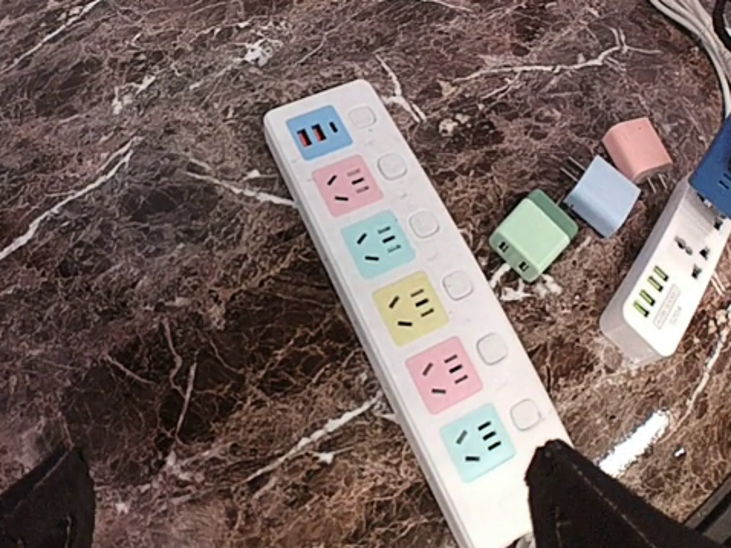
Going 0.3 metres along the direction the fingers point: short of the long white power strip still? No.
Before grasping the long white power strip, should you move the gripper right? Yes.
